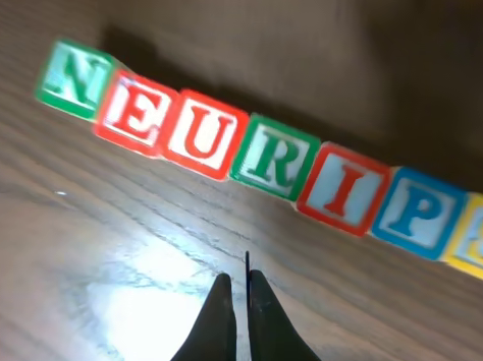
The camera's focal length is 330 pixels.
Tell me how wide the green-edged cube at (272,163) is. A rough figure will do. 0.03 metres
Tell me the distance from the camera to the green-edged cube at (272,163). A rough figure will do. 0.13 metres
